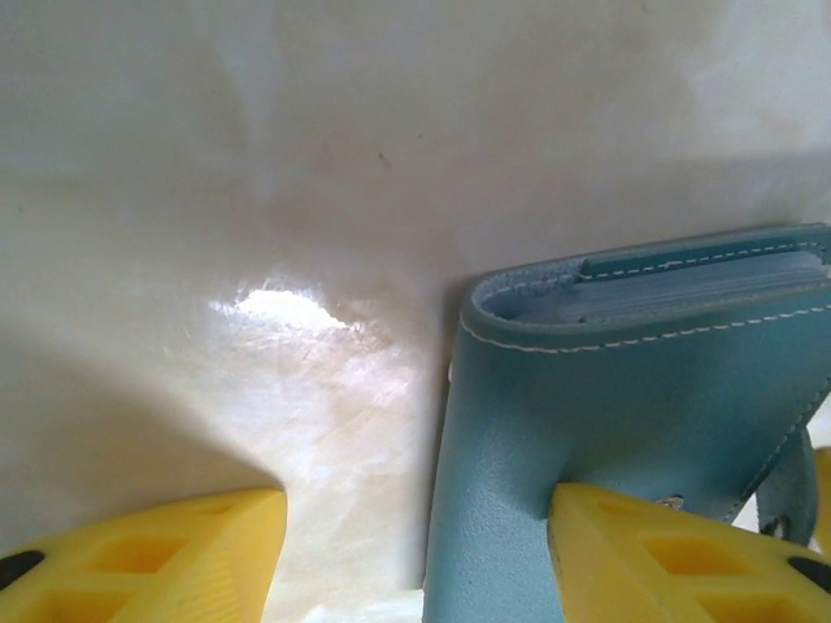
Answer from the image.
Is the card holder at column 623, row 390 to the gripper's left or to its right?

Right

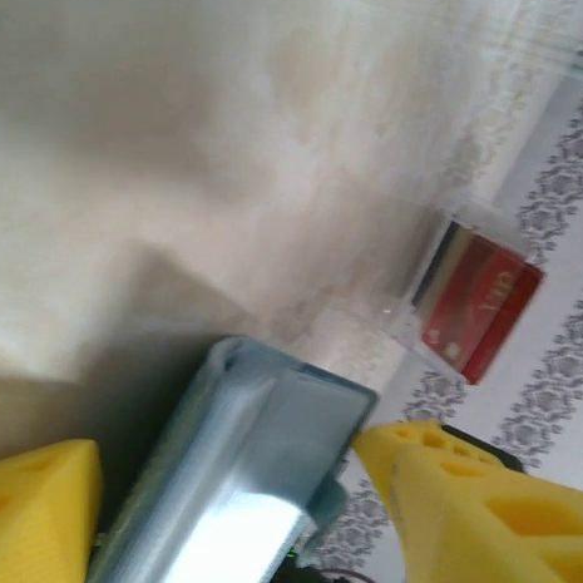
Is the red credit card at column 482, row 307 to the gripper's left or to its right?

Right

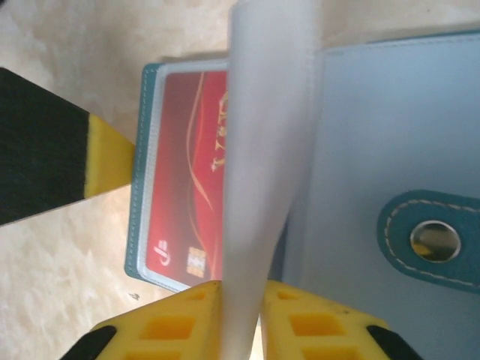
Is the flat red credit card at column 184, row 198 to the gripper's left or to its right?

Left

